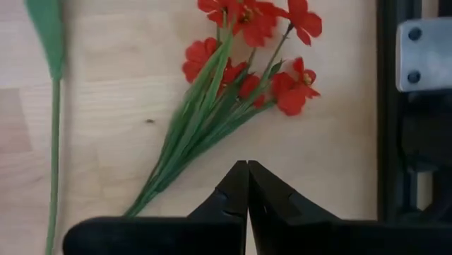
State the gripper-frame displacement from the fingertips to the leaf near (51,23). (in millimeters)
=> 129 mm left / 68 mm up / 71 mm forward
